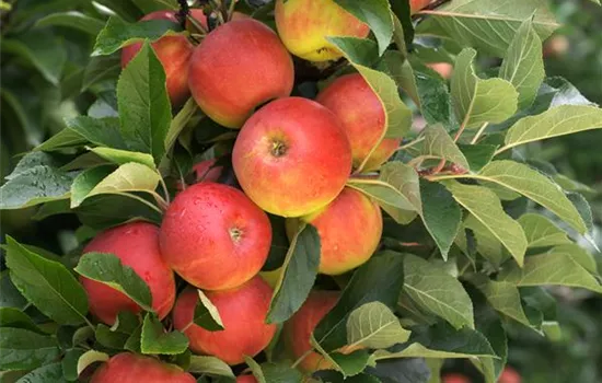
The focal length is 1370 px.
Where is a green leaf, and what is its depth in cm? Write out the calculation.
Pixel: (380, 89)
Endpoints: (346, 37), (405, 134)
Apparent span = √((405 − 346)² + (134 − 37)²) = 114 px
True span ≈ 7.0 cm
Distance = focal length × true span ÷ apparent span = 1370 × 7.0 ÷ 114 = 84.1 cm
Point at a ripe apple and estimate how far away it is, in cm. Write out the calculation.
Pixel: (292, 157)
Endpoints: (261, 207), (323, 106)
Apparent span = √((323 − 261)² + (207 − 106)²) = 119 px
True span ≈ 7.3 cm
Distance = focal length × true span ÷ apparent span = 1370 × 7.3 ÷ 119 = 84.0 cm
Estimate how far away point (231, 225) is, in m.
0.84
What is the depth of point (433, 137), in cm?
83.5
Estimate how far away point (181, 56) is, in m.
0.91
